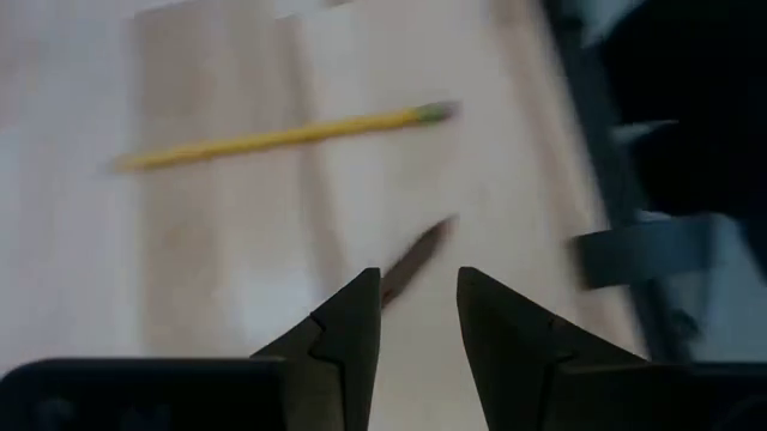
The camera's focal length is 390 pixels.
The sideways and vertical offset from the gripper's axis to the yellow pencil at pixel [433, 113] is 1.4 cm to the right and 3.8 cm up.
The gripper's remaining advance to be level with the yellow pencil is 11.3 cm.
